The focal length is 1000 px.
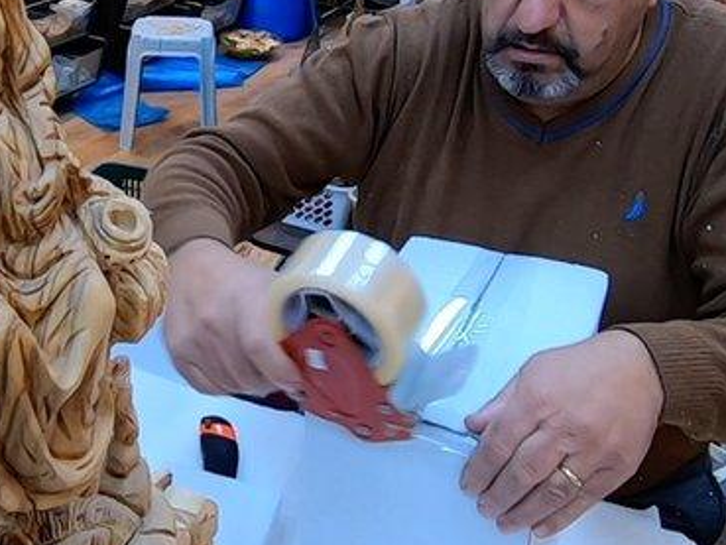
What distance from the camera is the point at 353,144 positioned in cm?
177

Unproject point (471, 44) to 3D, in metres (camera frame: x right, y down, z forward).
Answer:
(0.17, -0.38, 1.70)

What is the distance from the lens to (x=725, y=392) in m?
1.30

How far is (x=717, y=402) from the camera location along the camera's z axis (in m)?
1.30

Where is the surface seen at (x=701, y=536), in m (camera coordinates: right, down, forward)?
(0.55, 0.44, 1.87)

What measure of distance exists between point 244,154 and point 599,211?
564 millimetres

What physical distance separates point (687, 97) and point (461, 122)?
0.33 metres

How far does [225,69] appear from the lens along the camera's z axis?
17.9 ft

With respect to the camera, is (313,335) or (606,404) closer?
(313,335)

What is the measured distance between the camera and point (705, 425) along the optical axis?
51.6 inches

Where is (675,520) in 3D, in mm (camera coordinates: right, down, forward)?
(502, 411, 1839)

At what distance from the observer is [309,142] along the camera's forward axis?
172cm

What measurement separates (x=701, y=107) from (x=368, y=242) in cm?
92

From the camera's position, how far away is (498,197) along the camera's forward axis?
5.50ft

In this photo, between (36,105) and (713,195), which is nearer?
(36,105)

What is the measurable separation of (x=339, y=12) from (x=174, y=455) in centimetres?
551

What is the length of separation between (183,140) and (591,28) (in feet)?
2.20

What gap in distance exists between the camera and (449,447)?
1084 mm

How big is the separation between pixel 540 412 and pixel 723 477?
1.49 meters

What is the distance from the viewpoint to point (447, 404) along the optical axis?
110 cm

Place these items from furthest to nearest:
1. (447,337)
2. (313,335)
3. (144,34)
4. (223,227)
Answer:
(144,34) → (223,227) → (447,337) → (313,335)

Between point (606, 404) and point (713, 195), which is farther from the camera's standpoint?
point (713, 195)

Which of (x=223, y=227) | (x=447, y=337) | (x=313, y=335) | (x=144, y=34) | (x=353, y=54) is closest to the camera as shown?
(x=313, y=335)
